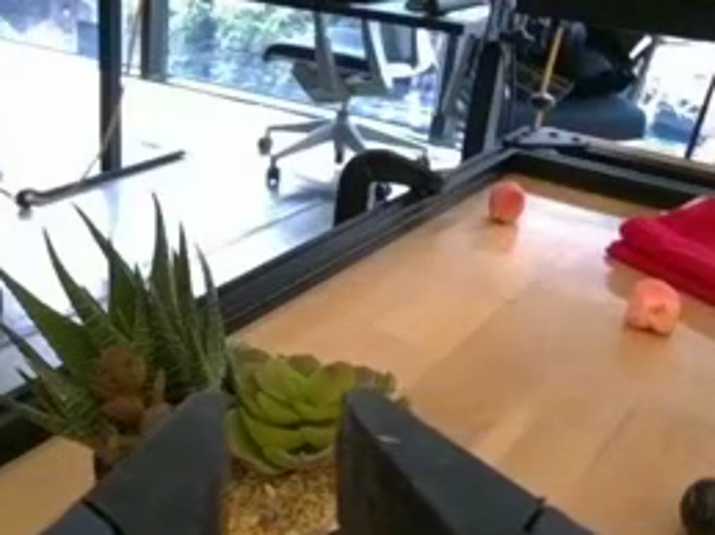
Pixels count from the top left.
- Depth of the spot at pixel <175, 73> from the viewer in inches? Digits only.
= 152.1
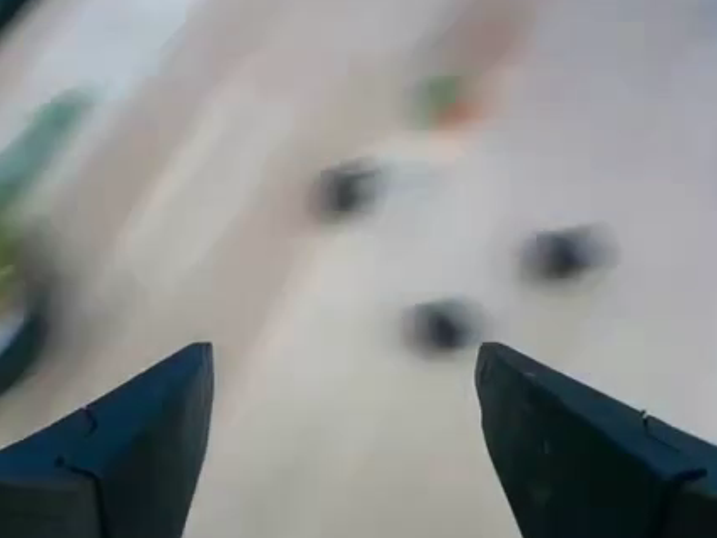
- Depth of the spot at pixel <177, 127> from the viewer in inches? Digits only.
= 12.0
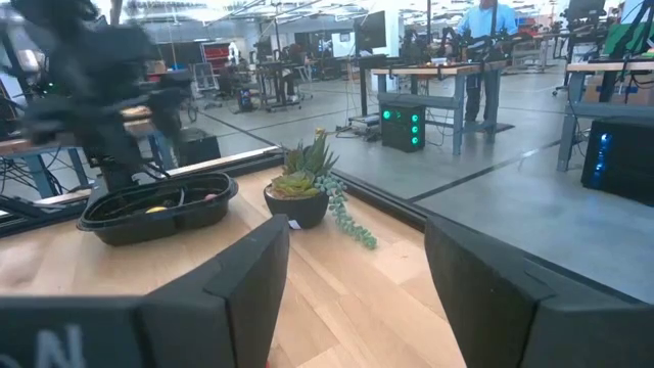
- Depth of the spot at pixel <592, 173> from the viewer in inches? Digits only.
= 88.5
